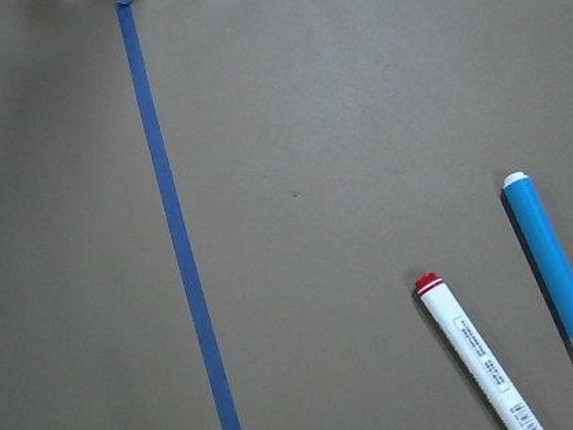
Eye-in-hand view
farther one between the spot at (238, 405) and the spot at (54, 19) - the spot at (54, 19)
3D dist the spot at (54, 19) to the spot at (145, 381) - 0.256m
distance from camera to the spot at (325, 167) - 0.394m
